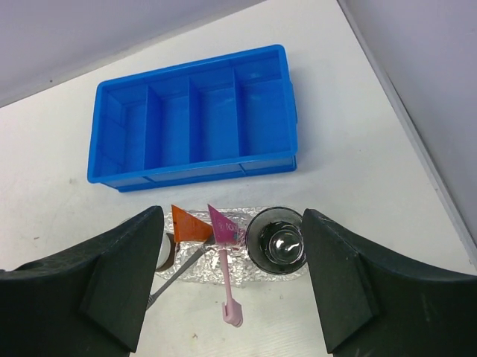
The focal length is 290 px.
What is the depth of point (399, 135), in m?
0.473
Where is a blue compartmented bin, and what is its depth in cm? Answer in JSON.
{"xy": [209, 119], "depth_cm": 55.6}
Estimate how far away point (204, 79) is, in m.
0.536
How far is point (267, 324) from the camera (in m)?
0.437
